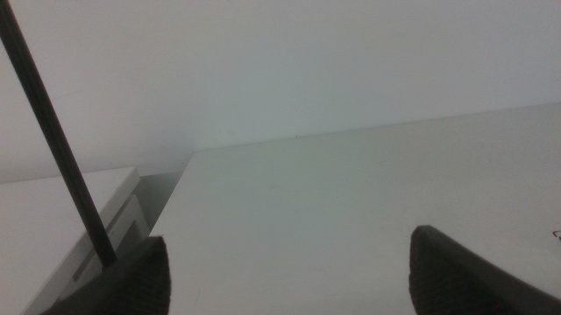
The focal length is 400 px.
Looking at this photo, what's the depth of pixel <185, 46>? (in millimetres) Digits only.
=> 589
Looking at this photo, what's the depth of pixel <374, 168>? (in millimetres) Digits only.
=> 512
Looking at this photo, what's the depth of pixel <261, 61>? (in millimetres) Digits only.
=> 595
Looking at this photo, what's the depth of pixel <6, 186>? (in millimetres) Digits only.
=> 675
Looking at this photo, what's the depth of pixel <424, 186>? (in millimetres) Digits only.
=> 452
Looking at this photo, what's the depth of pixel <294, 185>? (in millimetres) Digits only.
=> 506
